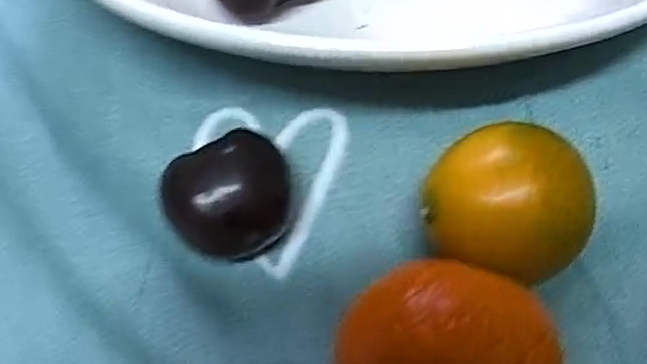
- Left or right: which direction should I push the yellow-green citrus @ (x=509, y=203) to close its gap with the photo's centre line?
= left
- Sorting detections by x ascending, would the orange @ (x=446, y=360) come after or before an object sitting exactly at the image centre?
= after
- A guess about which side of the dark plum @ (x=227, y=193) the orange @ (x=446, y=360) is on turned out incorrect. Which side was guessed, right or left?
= left
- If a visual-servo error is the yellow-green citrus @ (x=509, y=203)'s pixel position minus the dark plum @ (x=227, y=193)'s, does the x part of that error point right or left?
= right
